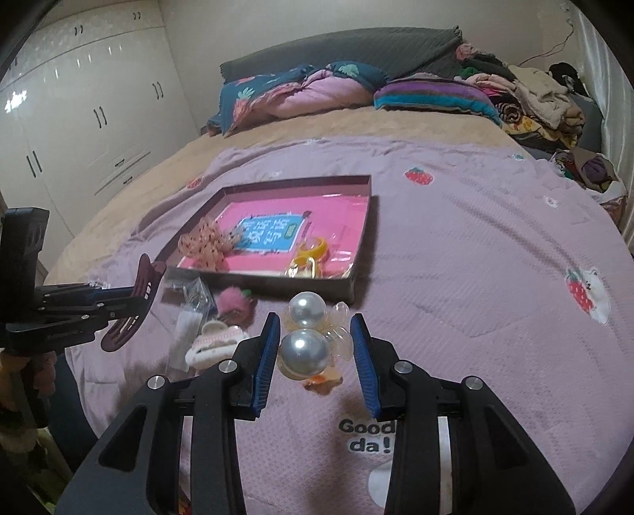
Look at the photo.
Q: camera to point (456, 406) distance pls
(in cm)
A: Approximately 5.6 cm.
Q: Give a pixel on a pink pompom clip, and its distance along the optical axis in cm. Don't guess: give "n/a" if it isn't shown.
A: (232, 298), 24.1 cm
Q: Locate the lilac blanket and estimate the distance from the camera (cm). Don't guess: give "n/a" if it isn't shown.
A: (475, 258), 24.5 cm
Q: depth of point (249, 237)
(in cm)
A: Approximately 36.7 cm.
